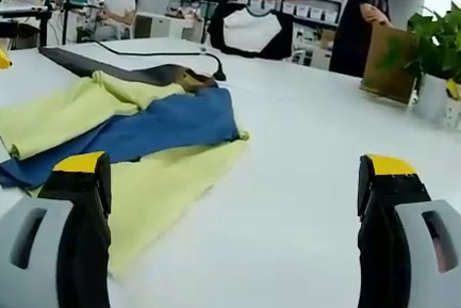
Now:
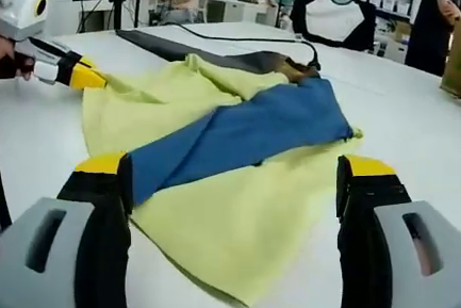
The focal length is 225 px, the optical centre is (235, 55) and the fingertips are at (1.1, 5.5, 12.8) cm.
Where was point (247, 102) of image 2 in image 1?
[143, 111]
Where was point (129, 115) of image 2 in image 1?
[38, 123]
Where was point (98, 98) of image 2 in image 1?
[14, 111]
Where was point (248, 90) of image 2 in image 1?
[144, 100]
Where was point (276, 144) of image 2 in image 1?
[156, 145]
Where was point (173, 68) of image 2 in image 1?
[81, 83]
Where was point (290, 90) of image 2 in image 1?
[184, 99]
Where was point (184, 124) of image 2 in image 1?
[82, 131]
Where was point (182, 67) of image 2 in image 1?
[89, 82]
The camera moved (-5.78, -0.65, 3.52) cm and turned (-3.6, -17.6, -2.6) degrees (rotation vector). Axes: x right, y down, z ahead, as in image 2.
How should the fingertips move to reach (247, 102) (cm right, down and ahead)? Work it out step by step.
Same point in image 1: (143, 111)
Lens distortion: too large to triangulate
Depth by eye ≈ 29.8 cm
Right of the camera ≈ 1.6 cm
Down from the camera ≈ 6.4 cm
From the fingertips = (right, down, depth) - fingertips = (1.6, 6.4, 29.8) - (1.1, 5.5, 12.8) = (0.5, 0.9, 17.0) cm
Would the fingertips close on that exact spot? no
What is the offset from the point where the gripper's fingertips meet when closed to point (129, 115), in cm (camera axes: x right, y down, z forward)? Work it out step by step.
Same point in image 1: (38, 123)
Lens distortion: too large to triangulate
Depth by eye ≈ 21.4 cm
Right of the camera ≈ -11.3 cm
Down from the camera ≈ 6.4 cm
From the fingertips = (right, down, depth) - fingertips = (-11.3, 6.4, 21.4) - (1.1, 5.5, 12.8) = (-12.4, 0.9, 8.6) cm
Would the fingertips close on that exact spot? no
